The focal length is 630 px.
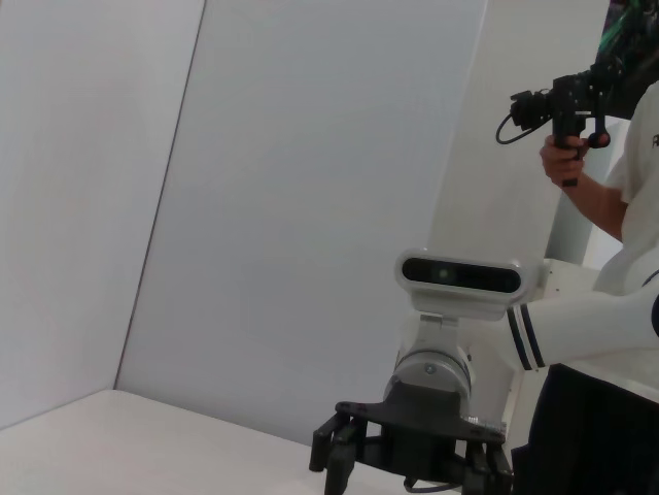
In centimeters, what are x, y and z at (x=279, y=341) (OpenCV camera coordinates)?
(-6.2, 13.3, 90.4)

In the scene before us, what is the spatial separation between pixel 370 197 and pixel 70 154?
400 mm

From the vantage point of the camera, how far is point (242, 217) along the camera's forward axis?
913 millimetres

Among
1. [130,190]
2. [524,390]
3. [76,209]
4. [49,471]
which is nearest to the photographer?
[49,471]

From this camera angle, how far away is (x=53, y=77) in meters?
0.632

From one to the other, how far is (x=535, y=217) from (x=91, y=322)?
1381 mm

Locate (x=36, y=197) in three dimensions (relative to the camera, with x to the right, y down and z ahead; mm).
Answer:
(-293, -54, 649)

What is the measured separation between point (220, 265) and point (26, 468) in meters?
0.380

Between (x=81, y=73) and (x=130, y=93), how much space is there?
10.5 cm

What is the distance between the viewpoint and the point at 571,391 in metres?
1.140

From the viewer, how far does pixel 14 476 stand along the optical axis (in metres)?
0.597

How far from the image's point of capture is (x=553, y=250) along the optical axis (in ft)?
6.890

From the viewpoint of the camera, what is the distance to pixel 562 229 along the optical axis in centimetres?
210.1

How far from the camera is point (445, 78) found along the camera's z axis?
88.8 cm

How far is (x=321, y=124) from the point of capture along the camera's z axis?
90.4cm

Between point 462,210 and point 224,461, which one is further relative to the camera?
point 462,210

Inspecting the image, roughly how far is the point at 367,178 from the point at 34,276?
0.450 m

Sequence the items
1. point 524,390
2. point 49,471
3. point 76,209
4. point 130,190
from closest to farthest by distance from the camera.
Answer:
point 49,471, point 76,209, point 130,190, point 524,390

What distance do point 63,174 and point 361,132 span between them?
1.338 ft

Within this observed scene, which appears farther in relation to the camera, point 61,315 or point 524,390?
point 524,390

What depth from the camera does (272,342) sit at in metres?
0.905

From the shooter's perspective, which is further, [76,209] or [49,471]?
[76,209]

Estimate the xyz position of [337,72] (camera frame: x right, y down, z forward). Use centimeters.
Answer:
(2.1, -25.5, 90.3)
